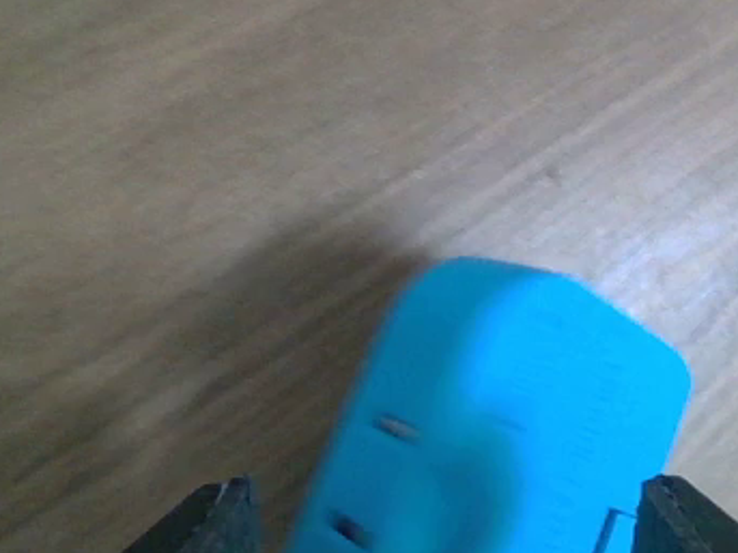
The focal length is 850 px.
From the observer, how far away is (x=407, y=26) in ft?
0.397

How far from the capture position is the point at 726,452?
0.153 m

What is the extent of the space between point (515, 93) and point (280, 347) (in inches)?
2.09

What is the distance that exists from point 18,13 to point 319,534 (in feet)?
0.235

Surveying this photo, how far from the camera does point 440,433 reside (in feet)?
0.329

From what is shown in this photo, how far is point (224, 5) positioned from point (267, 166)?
22 mm

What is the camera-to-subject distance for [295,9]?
114mm

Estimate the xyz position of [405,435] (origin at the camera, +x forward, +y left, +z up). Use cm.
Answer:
(10.2, -0.5, -1.9)

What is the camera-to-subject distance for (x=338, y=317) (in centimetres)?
11.9

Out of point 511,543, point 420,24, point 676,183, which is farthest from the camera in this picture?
point 676,183

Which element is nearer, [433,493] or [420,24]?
[433,493]

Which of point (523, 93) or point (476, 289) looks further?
point (523, 93)

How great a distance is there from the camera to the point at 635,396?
0.356ft

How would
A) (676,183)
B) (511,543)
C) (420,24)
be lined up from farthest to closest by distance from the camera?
(676,183) > (420,24) > (511,543)

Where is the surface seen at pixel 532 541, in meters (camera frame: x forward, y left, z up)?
(0.101, -0.020, -0.031)

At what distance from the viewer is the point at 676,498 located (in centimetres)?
8.4

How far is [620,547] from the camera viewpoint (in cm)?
10.7

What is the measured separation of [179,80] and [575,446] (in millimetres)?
68

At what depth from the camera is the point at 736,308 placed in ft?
0.499

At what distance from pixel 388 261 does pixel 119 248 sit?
1.45 inches

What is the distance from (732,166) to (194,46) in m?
0.099

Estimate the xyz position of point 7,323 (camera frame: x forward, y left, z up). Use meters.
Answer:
(0.102, 0.042, -0.005)

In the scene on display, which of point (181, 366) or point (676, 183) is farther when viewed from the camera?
point (676, 183)
